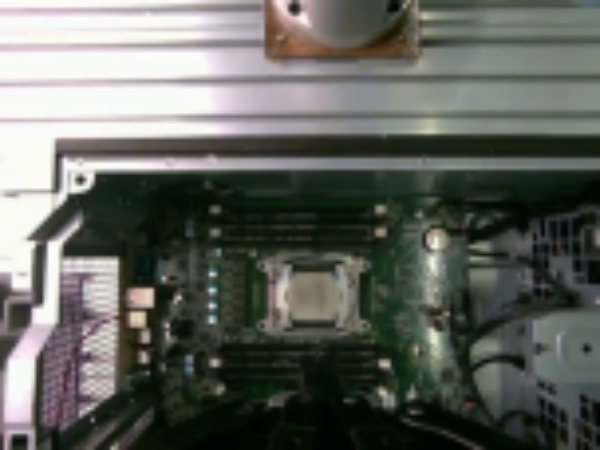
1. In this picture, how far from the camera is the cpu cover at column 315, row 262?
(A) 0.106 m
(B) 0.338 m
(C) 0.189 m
(B) 0.338 m
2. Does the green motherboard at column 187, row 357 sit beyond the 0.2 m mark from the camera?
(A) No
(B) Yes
(B) Yes
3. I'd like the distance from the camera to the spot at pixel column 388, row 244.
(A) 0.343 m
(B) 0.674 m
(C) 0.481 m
(A) 0.343 m
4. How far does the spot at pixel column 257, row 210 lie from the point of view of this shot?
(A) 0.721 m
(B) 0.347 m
(B) 0.347 m
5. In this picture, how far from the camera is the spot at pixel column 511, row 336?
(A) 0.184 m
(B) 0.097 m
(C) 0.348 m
(C) 0.348 m
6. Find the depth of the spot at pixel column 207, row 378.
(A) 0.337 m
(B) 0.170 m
(A) 0.337 m
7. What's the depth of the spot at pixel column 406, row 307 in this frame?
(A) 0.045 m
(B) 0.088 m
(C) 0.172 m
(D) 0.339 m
(D) 0.339 m
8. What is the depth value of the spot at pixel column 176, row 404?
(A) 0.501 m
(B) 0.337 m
(B) 0.337 m
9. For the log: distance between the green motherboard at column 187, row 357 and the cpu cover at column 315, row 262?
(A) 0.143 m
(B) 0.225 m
(A) 0.143 m
